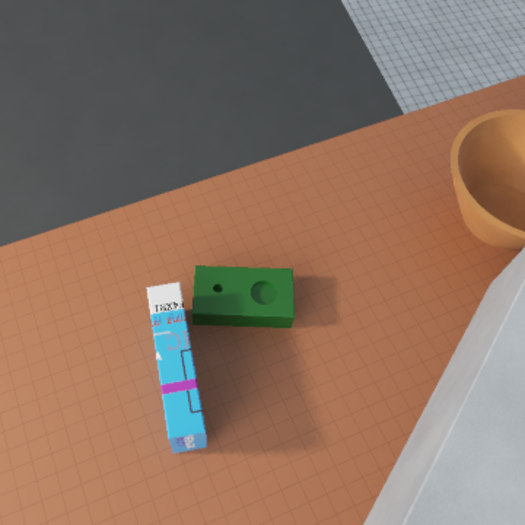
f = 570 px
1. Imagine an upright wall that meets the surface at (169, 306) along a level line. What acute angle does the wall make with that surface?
90 degrees
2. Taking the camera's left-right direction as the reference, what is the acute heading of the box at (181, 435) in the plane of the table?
77 degrees
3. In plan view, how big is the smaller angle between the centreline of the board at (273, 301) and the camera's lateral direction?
0 degrees
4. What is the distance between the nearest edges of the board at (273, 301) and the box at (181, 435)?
0.005 metres
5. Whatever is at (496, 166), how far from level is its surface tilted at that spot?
62 degrees
